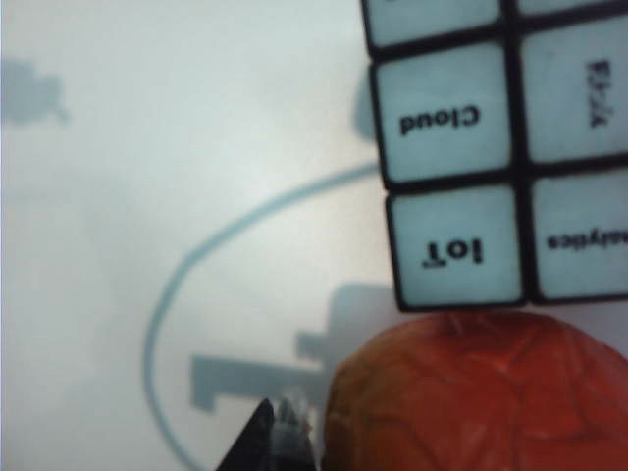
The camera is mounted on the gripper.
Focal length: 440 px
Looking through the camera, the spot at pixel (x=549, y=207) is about 60 mm away.
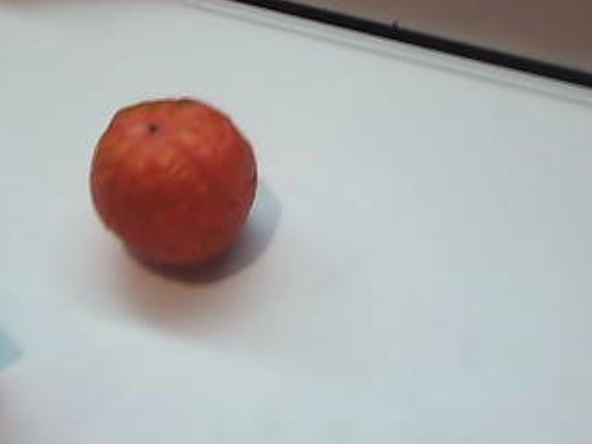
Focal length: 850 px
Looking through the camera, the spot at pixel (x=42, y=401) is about 355 mm away.
